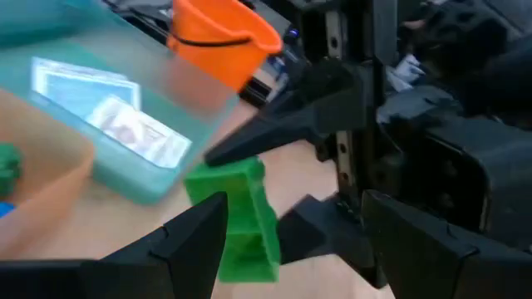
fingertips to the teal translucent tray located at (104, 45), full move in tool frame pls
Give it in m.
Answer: 0.235 to the left, then 0.069 up, then 0.295 forward
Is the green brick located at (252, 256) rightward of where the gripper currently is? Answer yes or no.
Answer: no
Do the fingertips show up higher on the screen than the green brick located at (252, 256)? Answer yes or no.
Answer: yes
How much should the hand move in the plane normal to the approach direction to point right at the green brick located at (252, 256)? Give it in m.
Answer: 0.018 to the left, then 0.041 down
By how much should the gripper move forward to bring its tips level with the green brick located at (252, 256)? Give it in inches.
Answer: 0.5
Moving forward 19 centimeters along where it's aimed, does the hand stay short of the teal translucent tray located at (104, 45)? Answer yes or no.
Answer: yes
